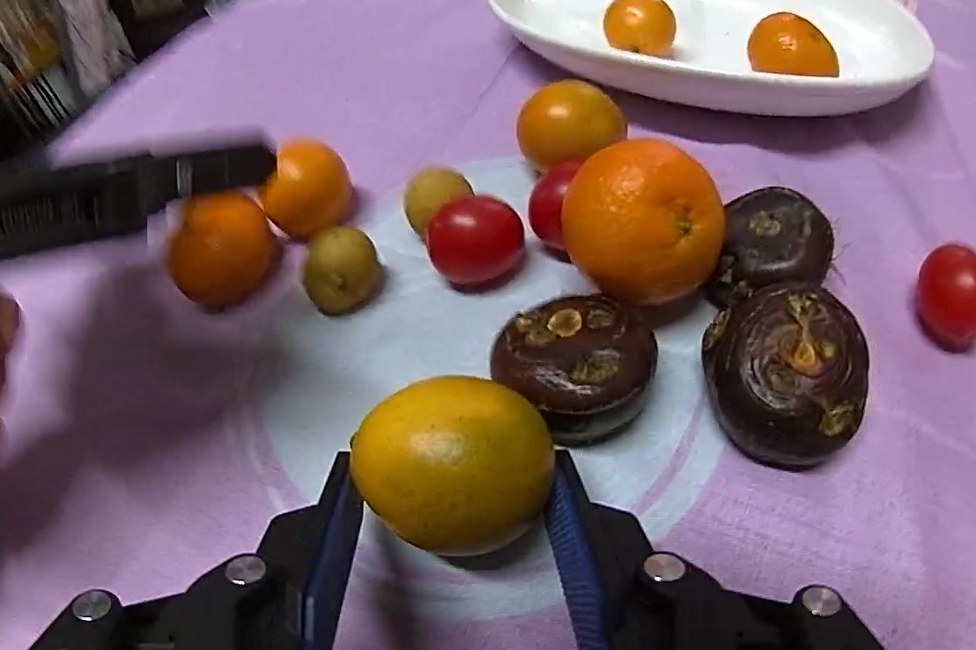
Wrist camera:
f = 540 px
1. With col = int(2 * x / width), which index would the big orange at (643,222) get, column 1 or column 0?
column 1
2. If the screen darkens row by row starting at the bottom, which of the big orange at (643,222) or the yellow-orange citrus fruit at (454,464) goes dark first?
the yellow-orange citrus fruit
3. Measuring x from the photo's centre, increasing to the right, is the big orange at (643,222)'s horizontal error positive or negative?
positive
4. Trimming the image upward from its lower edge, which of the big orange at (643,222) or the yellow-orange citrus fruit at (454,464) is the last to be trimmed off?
the big orange
